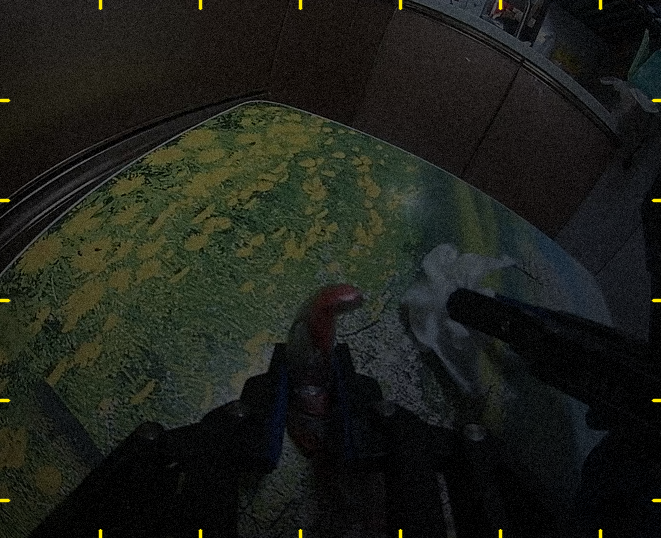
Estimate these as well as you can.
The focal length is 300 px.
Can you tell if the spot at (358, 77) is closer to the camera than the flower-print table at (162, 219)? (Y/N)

N

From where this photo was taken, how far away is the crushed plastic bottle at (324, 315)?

9.9 cm

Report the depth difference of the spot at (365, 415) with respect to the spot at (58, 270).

-3.7 cm

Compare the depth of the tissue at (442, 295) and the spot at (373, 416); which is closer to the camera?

The spot at (373, 416)

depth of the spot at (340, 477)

9.6 cm

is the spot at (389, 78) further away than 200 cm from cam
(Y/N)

N

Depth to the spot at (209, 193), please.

18.9 cm

